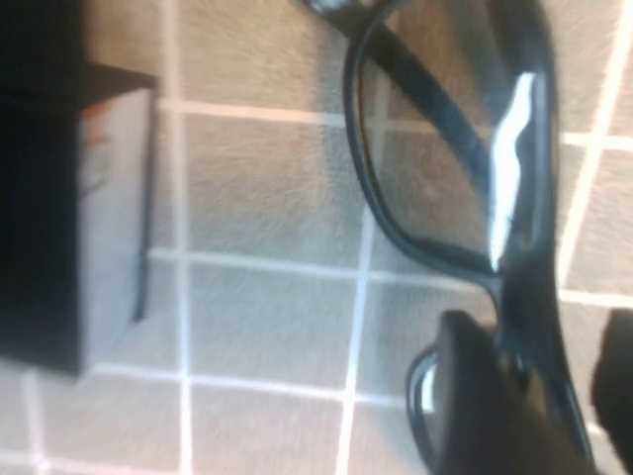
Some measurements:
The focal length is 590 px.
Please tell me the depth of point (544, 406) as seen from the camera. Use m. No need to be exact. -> 0.16 metres
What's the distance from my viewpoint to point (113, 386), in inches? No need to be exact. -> 7 inches
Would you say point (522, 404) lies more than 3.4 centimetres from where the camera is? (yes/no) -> Yes
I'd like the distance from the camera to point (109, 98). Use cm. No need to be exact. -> 13 centimetres
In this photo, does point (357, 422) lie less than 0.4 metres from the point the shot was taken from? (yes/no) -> Yes
